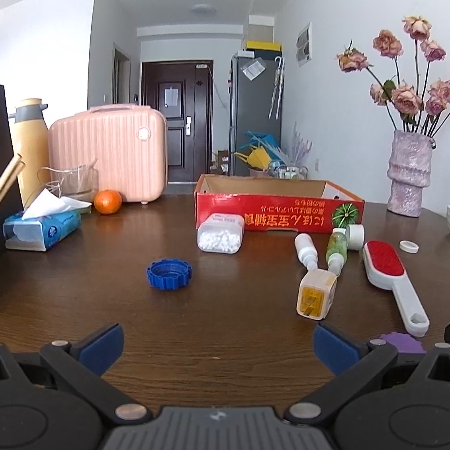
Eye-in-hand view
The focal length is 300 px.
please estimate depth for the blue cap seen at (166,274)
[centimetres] 37.0 centimetres
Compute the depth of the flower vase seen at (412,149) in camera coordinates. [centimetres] 64.6 centimetres
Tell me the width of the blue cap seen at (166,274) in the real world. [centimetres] 5.3 centimetres
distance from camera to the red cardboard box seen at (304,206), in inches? 20.7 inches
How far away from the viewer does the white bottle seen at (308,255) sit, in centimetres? 40.5 centimetres
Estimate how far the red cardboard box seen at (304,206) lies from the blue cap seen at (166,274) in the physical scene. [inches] 11.5 inches
